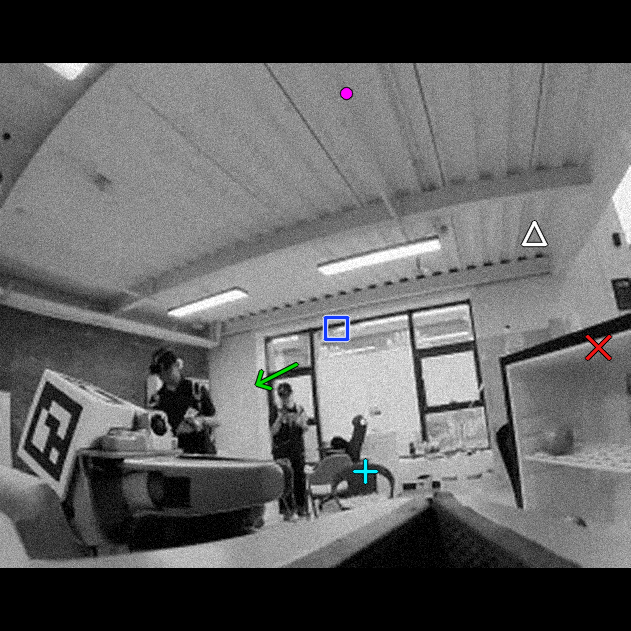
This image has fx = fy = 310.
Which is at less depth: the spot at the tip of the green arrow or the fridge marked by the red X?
the fridge marked by the red X
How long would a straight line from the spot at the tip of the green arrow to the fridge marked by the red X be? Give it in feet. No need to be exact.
15 ft
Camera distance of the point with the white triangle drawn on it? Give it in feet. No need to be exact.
9 ft
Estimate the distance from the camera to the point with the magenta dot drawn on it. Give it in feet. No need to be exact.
5 ft
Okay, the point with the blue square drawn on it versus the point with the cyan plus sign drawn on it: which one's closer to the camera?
the point with the cyan plus sign drawn on it
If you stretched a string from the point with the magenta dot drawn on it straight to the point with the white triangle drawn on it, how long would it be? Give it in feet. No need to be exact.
8 ft
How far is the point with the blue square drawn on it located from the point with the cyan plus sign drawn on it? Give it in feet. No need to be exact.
7 ft
